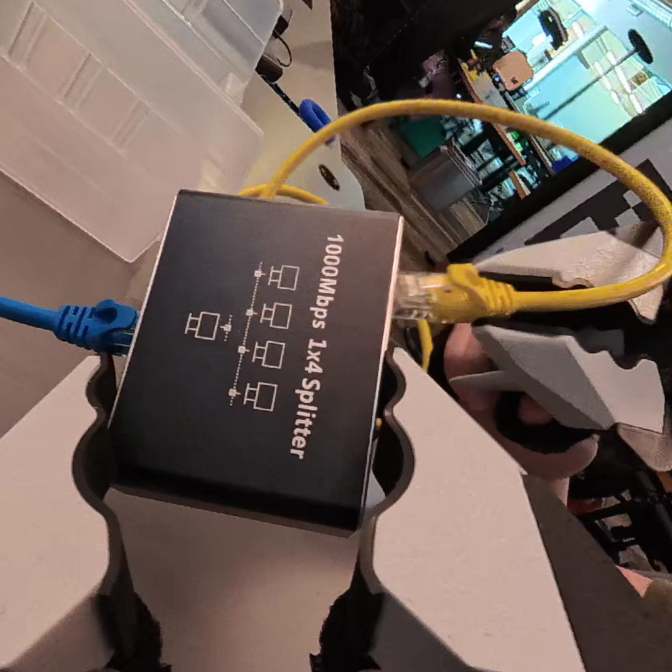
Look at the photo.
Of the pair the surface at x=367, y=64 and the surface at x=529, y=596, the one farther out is the surface at x=367, y=64.
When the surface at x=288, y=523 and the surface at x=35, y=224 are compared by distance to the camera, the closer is the surface at x=288, y=523.
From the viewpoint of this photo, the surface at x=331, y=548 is 10.9 inches away.
